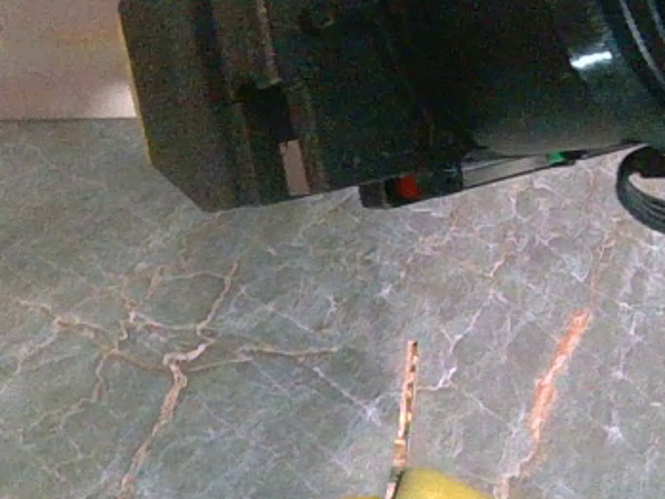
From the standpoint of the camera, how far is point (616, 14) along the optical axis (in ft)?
0.296

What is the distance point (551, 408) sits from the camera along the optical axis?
0.725ft

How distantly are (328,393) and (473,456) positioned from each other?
4.4cm

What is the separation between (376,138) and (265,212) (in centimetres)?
10.9

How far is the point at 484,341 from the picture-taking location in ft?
0.745

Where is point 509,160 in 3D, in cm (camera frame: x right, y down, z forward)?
(3.5, -1.7, 14.4)

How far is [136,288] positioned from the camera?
0.661 ft

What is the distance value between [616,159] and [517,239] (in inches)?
2.90

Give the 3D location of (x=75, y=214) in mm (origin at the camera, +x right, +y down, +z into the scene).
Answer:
(-70, -10, 208)

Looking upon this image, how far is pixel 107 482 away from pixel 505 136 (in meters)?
0.118

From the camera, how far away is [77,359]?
0.611 feet

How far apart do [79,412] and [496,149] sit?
0.115m

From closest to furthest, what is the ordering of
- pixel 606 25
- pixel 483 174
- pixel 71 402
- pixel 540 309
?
pixel 606 25
pixel 483 174
pixel 71 402
pixel 540 309

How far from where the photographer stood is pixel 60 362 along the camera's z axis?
0.184 meters

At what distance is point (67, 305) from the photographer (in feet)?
0.633

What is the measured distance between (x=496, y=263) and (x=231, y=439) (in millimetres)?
107

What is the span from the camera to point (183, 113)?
0.442 feet

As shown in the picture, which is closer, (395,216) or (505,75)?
(505,75)

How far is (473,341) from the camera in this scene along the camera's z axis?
8.89 inches

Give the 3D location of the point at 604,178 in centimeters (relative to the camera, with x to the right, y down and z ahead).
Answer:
(10.7, -2.8, 28.8)

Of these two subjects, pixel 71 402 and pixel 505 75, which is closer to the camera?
pixel 505 75

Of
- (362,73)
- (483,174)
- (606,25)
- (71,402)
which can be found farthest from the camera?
(71,402)
